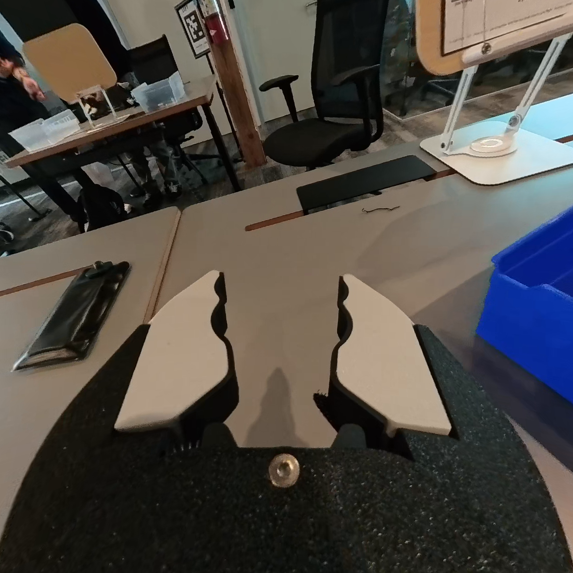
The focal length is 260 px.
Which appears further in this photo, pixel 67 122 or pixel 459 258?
pixel 67 122

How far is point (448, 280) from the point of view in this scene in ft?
1.036

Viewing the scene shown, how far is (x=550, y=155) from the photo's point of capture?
433 millimetres

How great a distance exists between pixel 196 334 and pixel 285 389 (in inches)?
8.16

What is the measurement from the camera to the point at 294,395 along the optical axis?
26.1 cm

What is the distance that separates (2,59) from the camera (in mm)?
1628

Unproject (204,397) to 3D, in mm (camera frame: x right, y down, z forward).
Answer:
(-21, 28, 64)

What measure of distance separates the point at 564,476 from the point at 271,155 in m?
1.588

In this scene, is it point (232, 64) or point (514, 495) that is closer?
point (514, 495)

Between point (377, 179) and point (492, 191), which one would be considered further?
point (377, 179)

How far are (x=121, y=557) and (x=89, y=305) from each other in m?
0.462

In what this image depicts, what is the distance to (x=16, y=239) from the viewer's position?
268.1 cm

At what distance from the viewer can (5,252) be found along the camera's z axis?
2446mm

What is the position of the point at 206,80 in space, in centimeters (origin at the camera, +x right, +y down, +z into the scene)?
(-55.3, -141.7, 180.6)

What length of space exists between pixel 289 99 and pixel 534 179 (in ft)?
4.926

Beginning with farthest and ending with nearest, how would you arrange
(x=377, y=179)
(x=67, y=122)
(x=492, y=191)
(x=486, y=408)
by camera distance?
(x=67, y=122) → (x=377, y=179) → (x=492, y=191) → (x=486, y=408)

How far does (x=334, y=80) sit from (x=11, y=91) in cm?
219.6

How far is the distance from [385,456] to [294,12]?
4.012m

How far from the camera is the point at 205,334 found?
8.4 centimetres

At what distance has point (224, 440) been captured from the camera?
5.5 centimetres

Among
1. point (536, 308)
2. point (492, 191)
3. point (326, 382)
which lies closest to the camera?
point (536, 308)

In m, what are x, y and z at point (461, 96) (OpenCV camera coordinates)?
(0.283, -0.307, 0.429)

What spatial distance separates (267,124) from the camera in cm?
341.5
